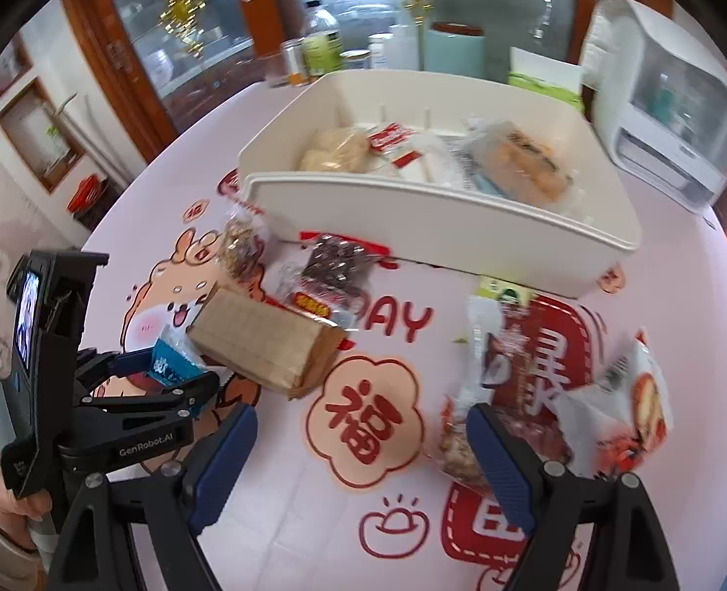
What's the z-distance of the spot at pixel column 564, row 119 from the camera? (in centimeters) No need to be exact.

25 cm

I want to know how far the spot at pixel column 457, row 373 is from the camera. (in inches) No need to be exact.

8 in

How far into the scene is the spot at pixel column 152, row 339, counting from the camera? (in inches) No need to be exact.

9 in

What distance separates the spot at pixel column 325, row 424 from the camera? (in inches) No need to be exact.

7 in

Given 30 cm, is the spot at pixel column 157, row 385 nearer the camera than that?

yes

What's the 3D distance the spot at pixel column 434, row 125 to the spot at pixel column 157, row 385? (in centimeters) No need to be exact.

43 cm

